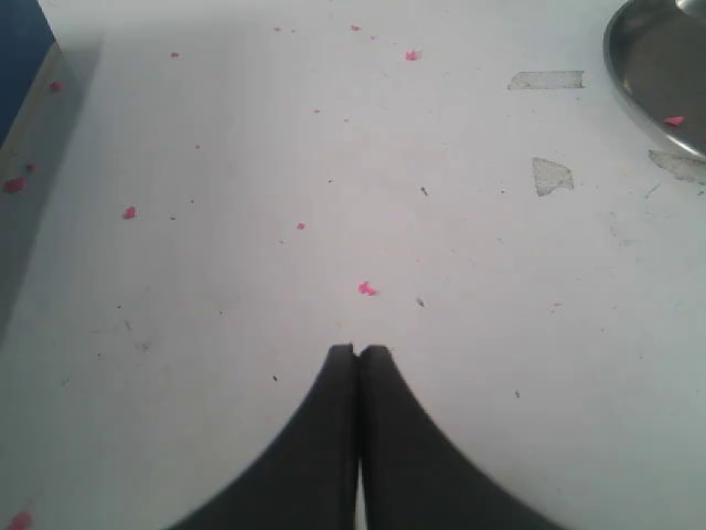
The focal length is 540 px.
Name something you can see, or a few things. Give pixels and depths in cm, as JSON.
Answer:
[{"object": "plate", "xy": [650, 65], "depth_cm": 36.8}]

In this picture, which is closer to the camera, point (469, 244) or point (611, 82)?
point (469, 244)

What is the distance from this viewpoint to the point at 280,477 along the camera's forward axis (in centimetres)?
6.9

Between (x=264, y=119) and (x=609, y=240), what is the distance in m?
0.216

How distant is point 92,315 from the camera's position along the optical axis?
0.838 ft

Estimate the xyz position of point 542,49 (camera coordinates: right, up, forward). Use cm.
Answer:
(13.7, 13.6, 39.2)

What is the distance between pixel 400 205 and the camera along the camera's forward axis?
29.5cm

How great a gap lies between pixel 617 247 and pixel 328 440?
0.235 m

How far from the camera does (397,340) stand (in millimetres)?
240

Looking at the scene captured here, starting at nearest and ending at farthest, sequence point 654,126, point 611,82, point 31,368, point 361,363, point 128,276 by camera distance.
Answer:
point 361,363 → point 31,368 → point 128,276 → point 654,126 → point 611,82

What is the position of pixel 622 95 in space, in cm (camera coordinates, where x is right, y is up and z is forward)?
(16.5, 8.8, 33.4)

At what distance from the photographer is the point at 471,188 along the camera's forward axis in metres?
0.302

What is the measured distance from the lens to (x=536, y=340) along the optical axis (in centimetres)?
23.7

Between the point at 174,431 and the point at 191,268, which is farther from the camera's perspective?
the point at 191,268

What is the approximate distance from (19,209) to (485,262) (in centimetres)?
25.6

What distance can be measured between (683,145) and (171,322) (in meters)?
0.278

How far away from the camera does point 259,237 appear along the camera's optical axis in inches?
11.15

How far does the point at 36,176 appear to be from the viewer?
32.4 cm
